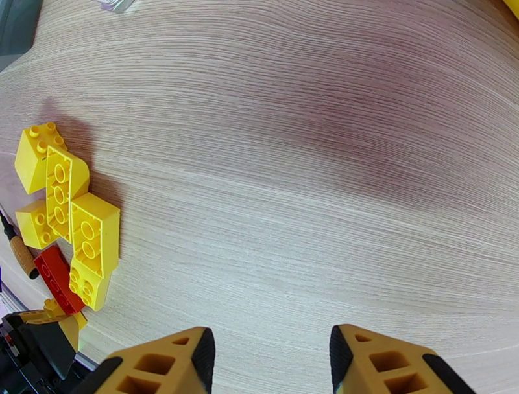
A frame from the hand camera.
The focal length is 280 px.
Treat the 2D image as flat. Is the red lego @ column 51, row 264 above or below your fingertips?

above

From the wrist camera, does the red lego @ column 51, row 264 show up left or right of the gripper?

left

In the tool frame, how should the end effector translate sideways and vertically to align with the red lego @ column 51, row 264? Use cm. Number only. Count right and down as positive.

-19.9, 4.8

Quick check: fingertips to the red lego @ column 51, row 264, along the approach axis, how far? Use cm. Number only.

7.8

